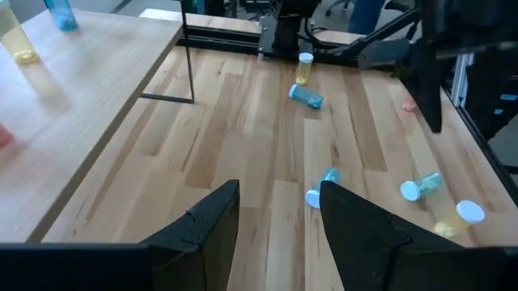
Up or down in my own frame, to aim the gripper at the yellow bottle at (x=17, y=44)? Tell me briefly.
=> It's up.
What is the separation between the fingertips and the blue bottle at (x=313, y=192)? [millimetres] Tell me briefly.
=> 250 mm from the fingertips.
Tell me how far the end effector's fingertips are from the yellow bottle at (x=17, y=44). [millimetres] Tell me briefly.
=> Looks like 337 mm.
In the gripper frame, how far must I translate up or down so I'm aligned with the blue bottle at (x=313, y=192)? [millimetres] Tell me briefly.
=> Move 120 mm down.
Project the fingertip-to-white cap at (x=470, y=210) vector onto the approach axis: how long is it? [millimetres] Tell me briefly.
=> 161 mm.
